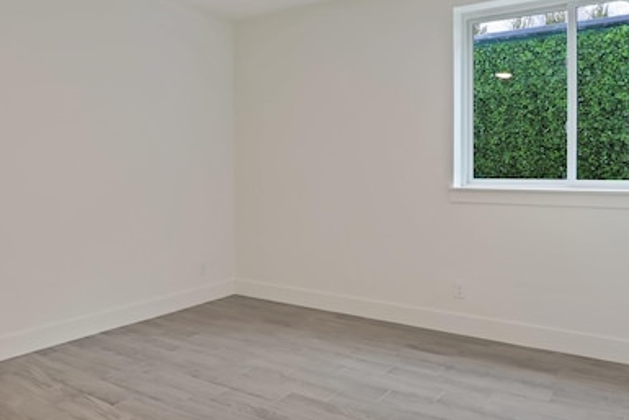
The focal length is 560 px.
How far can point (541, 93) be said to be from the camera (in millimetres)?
3959

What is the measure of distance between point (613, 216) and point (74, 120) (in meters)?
3.44

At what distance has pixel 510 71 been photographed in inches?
160

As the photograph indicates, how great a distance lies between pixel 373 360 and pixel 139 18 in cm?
292

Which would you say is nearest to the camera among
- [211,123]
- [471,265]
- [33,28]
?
[33,28]

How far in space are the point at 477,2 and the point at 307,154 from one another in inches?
66.9

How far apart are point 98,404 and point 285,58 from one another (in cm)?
315

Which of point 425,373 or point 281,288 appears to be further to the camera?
point 281,288

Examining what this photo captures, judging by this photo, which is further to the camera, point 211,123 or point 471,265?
point 211,123

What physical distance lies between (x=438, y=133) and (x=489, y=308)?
124cm

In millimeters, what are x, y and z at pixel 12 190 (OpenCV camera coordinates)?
(-1874, -118, 3261)

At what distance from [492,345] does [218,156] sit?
8.67 ft

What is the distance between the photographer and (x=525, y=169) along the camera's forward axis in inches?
159

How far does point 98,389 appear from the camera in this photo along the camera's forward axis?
2.89 m

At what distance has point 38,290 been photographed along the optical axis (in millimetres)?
3452

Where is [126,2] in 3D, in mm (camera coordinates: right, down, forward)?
(-1383, -1531, 3909)

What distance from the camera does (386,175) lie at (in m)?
4.36

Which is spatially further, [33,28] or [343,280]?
[343,280]

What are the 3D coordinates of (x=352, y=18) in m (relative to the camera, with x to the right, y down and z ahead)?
(0.28, -1.50, 4.38)

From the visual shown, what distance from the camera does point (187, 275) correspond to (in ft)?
15.2

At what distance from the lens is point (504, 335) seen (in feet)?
13.0

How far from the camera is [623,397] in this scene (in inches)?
122

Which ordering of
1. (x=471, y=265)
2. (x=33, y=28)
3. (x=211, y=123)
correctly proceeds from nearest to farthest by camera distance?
1. (x=33, y=28)
2. (x=471, y=265)
3. (x=211, y=123)
